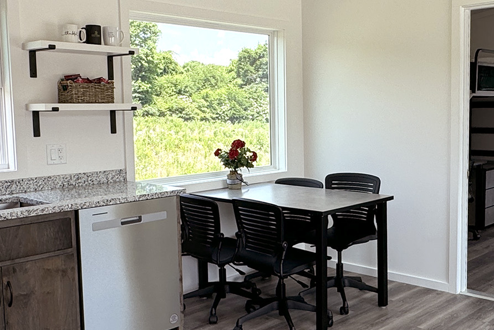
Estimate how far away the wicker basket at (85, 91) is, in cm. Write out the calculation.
Endpoints: (57, 89), (114, 89)
Physical size ≈ 35.3 cm
Size in the image = 114 - 57 = 57 px
Focal length ≈ 590 px
Depth = focal length * physical size / size in the image = 590 * 35.3 / 57 = 365.4 cm
